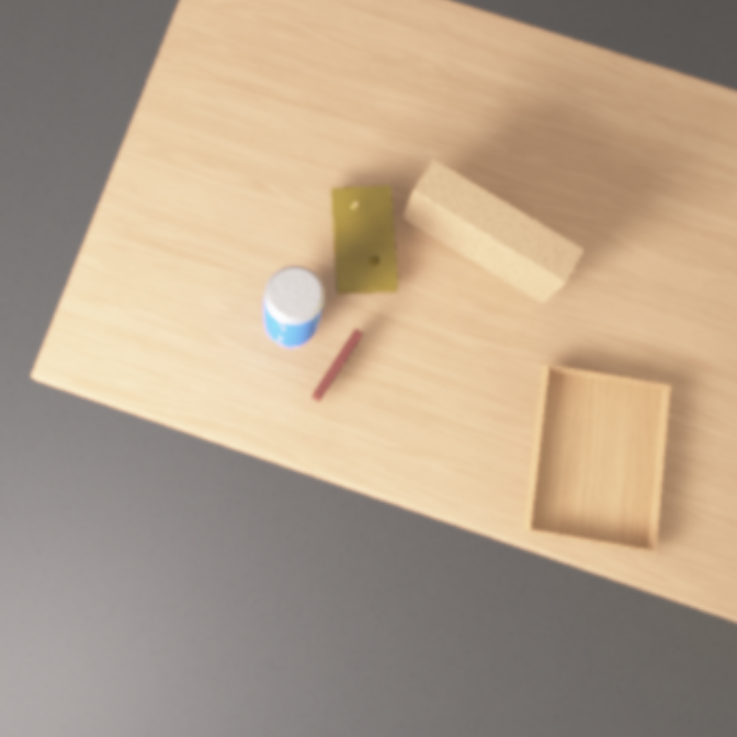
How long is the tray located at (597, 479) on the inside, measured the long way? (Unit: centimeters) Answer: About 15.6cm
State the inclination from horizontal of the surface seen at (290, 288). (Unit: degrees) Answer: About 0°
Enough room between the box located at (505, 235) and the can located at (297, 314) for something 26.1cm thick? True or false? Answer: False
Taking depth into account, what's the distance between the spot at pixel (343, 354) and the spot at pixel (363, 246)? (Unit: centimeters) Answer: About 11.2cm
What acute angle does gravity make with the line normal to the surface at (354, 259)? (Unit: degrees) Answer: About 0°
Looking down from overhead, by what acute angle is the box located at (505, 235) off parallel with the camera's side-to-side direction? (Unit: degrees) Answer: About 32°
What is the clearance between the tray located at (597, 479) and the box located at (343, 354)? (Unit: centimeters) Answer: About 18.0cm
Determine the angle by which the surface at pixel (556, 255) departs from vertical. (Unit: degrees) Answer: About 90°
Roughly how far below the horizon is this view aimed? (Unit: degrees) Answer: About 80°
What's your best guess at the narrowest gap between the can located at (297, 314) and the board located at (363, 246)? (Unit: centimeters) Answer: About 2.6cm
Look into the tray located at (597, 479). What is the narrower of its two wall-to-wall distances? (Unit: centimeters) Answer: About 11.7cm
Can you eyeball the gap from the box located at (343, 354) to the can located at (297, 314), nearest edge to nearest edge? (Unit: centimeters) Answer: About 3.0cm
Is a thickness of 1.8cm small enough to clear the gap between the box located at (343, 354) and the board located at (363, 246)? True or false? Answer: True
